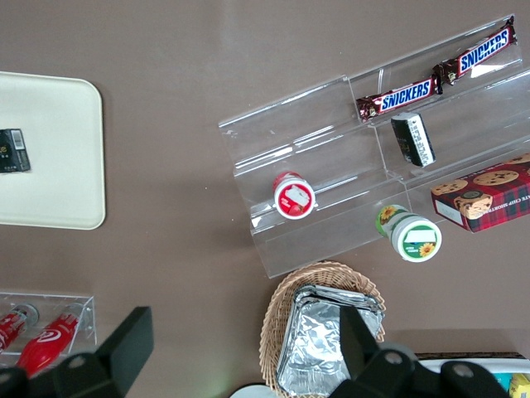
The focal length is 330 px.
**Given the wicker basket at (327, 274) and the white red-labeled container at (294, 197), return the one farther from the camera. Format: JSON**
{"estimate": "wicker basket"}

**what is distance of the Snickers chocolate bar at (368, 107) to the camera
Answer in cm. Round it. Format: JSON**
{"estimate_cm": 50}

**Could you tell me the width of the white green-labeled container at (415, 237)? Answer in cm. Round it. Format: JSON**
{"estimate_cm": 5}

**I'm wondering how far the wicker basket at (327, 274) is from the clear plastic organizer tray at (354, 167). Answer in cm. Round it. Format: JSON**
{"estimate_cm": 20}

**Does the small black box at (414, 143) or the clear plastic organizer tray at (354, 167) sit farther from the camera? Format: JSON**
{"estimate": "clear plastic organizer tray"}

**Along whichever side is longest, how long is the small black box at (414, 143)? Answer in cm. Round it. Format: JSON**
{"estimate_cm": 8}

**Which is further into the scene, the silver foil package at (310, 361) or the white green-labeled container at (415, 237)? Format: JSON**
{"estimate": "silver foil package"}

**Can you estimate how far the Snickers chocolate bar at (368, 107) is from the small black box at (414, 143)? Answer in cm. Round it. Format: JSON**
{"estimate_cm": 10}

